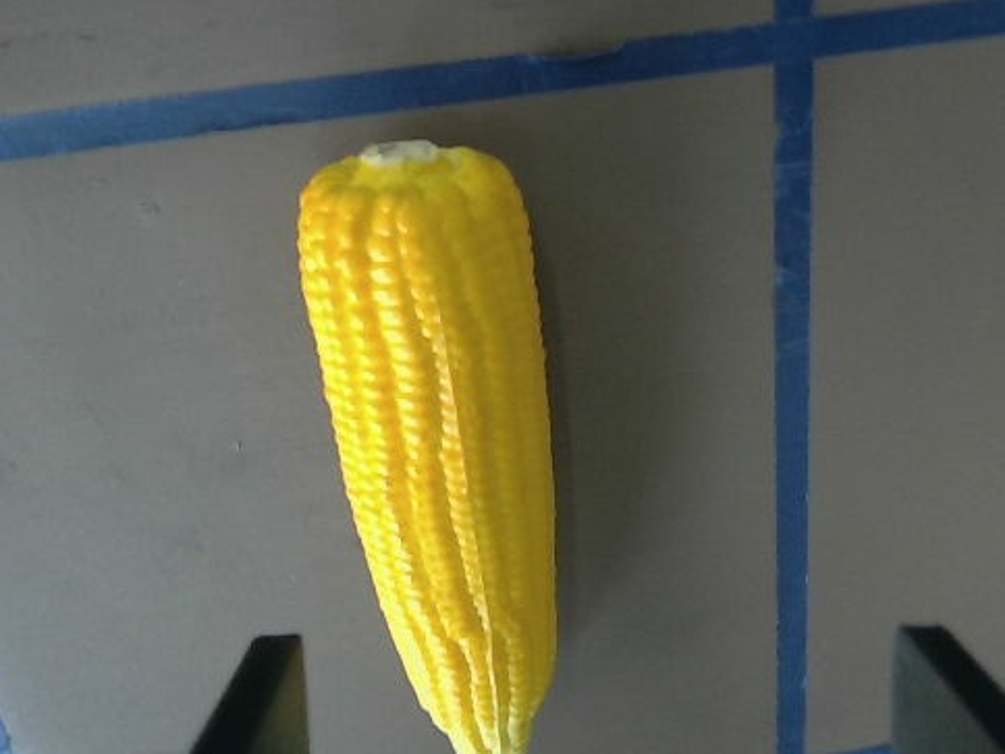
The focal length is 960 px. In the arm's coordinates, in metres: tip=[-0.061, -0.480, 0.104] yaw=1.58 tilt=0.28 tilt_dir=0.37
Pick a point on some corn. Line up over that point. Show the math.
Corn: pixel (416, 258)
Going straight down, the gripper lands at: (540, 453)
Error right in the image ≈ -0.026 m
Error up in the image ≈ 0.051 m
Image right, in the arm's axes = (cos(yaw), sin(yaw)) = (cos(1.58), sin(1.58)) = (-0.009, 1.000)
Image up, in the arm's axes = (-sin(yaw), cos(yaw)) = (-1.000, -0.009)
Move = error right × image right + error up × image up = -0.026 × (-0.009, 1.000) + 0.051 × (-1.000, -0.009) = (-0.051, -0.026) m
New position = tip + move = (-0.061, -0.480) + (-0.051, -0.026) = (-0.112, -0.506) m
Length of the move = √((-0.051)² + (-0.026)²) = 0.057 m
Lined up to begin with (within 0.02 m)? 0.057 ≥ 0.02, so no
